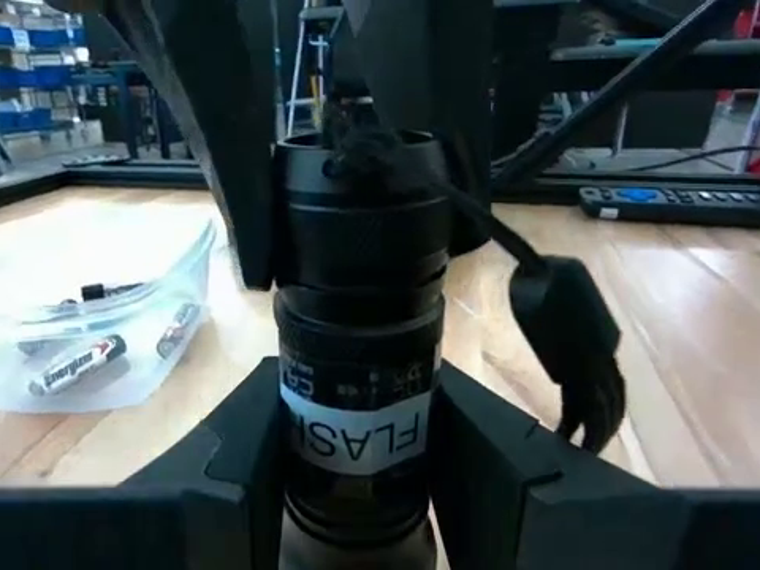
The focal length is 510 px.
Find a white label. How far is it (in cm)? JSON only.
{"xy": [352, 442], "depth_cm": 8.0}
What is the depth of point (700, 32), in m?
0.392
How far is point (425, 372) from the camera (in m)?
0.082
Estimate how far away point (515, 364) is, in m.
0.214
